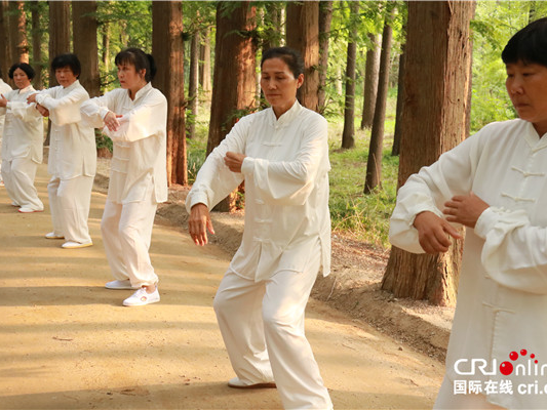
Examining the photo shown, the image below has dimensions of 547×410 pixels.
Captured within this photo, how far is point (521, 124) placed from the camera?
314 cm

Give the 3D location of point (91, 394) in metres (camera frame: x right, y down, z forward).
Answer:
(-1.31, 1.36, 5.07)

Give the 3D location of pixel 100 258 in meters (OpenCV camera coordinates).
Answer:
(-2.29, 0.71, 9.30)

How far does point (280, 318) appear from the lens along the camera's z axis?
14.6ft

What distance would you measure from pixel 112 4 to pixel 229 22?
7748 mm

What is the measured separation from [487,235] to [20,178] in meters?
10.7

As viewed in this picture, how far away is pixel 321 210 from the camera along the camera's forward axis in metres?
5.00

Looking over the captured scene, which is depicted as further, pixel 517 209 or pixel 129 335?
pixel 129 335

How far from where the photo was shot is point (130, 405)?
490cm

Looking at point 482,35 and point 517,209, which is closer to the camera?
point 517,209

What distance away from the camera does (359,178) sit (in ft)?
60.5

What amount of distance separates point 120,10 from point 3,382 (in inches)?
582

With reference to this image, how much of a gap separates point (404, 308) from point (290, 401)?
2.91m

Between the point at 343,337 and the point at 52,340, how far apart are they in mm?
2642

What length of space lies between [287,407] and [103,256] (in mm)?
5526

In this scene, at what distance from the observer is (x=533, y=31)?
2.81 meters

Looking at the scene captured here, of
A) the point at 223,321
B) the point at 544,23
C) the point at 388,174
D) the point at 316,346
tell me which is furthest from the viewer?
the point at 388,174

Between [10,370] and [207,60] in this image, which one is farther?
[207,60]

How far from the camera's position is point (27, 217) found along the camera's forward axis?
11.8m

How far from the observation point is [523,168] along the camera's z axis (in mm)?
2998

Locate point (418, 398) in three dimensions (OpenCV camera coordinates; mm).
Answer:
(1115, 1491, 5394)

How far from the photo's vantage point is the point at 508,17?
80.0ft

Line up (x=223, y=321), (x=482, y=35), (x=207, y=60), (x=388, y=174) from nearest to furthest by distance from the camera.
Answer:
(x=223, y=321) < (x=482, y=35) < (x=388, y=174) < (x=207, y=60)
